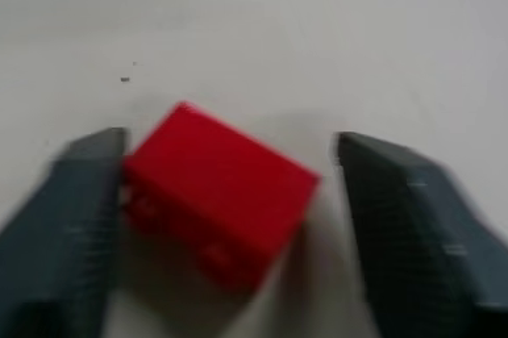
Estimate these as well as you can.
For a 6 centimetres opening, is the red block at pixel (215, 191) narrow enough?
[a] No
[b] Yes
[b]
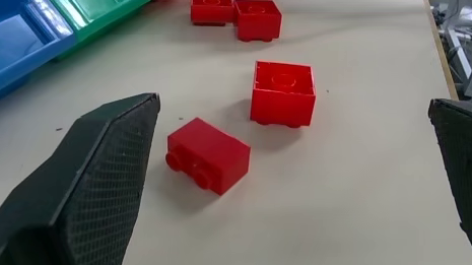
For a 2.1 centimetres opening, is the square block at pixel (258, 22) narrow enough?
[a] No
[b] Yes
[a]
